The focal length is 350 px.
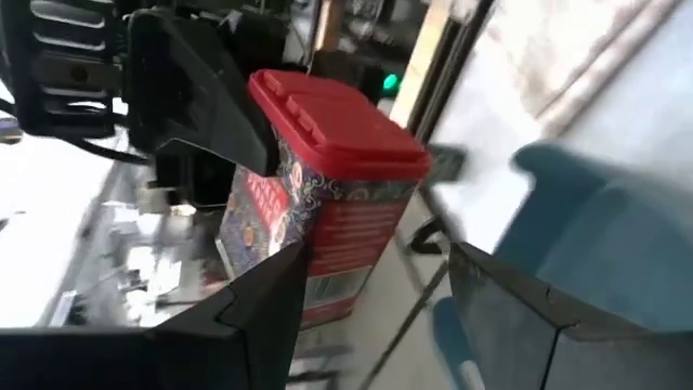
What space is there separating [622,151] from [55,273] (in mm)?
3905

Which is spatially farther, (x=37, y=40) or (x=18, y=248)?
(x=18, y=248)

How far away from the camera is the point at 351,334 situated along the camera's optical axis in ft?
10.95

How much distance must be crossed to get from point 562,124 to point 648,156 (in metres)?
0.09

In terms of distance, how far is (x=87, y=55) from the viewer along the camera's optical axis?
142 millimetres

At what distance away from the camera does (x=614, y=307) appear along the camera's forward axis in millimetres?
337

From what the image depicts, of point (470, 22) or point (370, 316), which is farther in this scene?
point (370, 316)

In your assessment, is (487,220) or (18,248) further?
(18,248)

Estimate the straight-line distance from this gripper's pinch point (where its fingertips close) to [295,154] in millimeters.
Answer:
42

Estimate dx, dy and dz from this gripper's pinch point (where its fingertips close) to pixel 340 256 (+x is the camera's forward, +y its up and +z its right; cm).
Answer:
(1.6, -0.2, -1.3)

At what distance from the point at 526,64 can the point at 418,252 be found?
0.36 meters

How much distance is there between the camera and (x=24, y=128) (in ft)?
0.46

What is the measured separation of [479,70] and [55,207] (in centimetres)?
383.5

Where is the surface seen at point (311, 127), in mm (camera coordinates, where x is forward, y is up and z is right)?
(109, 22, -12)

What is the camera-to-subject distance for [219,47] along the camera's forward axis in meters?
0.14

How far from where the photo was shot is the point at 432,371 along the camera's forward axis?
2052mm

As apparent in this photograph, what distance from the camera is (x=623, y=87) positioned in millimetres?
342

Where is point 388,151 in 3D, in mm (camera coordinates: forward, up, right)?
(109, 14, 12)

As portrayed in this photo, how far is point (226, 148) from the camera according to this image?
13.2cm

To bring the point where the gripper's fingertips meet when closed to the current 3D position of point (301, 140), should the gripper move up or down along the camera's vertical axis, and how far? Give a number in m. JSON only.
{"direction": "up", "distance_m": 0.036}

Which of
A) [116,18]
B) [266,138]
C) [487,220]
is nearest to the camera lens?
[266,138]

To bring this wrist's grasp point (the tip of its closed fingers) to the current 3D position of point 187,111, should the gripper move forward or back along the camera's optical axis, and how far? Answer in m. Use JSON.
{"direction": "forward", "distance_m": 0.041}

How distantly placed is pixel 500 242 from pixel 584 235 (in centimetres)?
8.4

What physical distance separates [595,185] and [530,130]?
11.4cm

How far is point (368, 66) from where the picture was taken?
0.21 m

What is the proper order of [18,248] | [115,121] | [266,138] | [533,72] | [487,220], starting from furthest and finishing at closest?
1. [18,248]
2. [487,220]
3. [533,72]
4. [115,121]
5. [266,138]

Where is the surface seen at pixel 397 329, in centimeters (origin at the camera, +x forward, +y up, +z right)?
(247.1, -93.1, 34.7)
